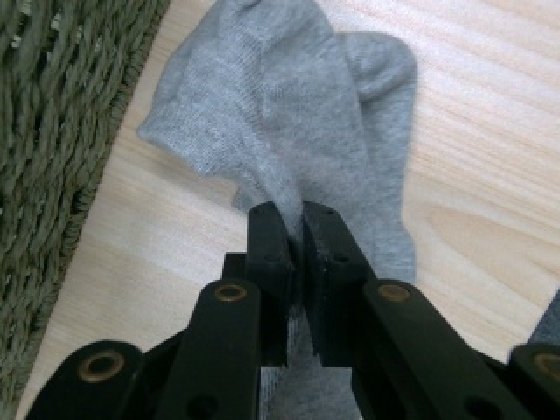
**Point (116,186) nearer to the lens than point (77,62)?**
no

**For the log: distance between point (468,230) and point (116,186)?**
0.140 m

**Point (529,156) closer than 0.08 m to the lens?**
no

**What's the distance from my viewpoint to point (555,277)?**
0.151 m

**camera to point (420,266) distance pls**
0.153 m

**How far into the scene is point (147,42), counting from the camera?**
0.140 m

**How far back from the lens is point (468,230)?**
0.150 m

